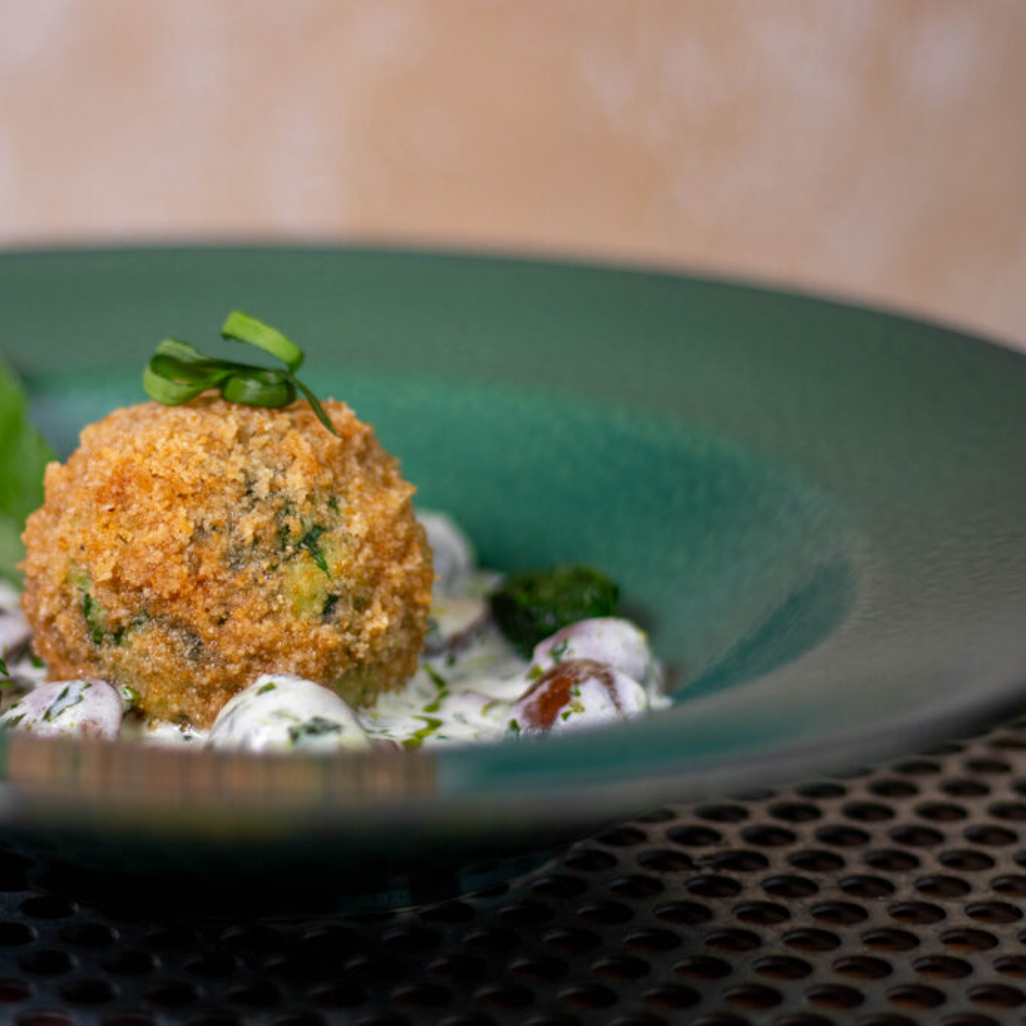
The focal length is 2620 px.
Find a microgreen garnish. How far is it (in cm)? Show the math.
Position in the image: (229, 375)
Edge pixels: (144, 368), (311, 390)
Size in pixels = √((311 - 144)² + (390 - 368)²) = 168 px
Physical size ≈ 2.2 cm
Depth = focal length · physical size / size in pixels = 2620 · 2.2 / 168 = 34.3 cm
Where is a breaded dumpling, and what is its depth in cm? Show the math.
Position in the image: (225, 558)
Edge pixels: (27, 558), (430, 558)
Size in pixels = 430 - 27 = 403 px
Physical size ≈ 5.3 cm
Depth = focal length · physical size / size in pixels = 2620 · 5.3 / 403 = 34.5 cm
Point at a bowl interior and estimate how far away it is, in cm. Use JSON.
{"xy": [460, 457], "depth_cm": 41.8}
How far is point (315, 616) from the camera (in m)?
0.34
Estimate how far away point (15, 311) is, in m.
0.45
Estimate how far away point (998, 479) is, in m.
0.36
